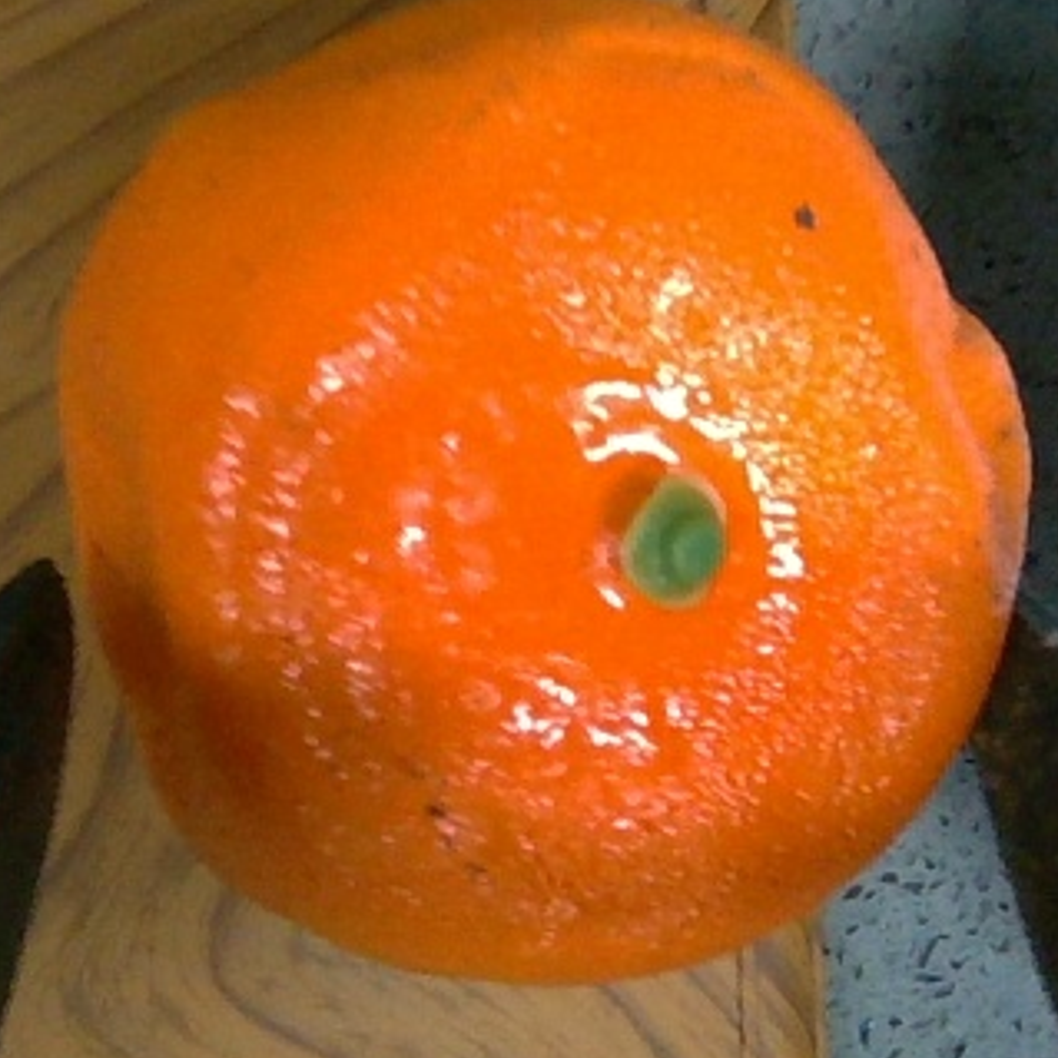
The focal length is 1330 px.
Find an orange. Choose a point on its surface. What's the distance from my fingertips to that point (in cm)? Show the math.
Where the fingertips would meet: at (513, 614), depth: about 10.2 cm
Orange: at (532, 472), depth: about 7.9 cm
Forward = object depth - fingertip depth = 7.9 - 10.2 = -2.3 cm
Right of the fingertips: about -0.1 cm
Down from the fingertips: about -1.3 cm
Total distance = sqrt(forward^2 + right^2 + down^2) = sqrt((-2.3)^2 + (-0.1)^2 + (-1.3)^2) = 2.6 cm
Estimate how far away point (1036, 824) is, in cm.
9.0
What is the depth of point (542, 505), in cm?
7.9
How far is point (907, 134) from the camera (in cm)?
15.7
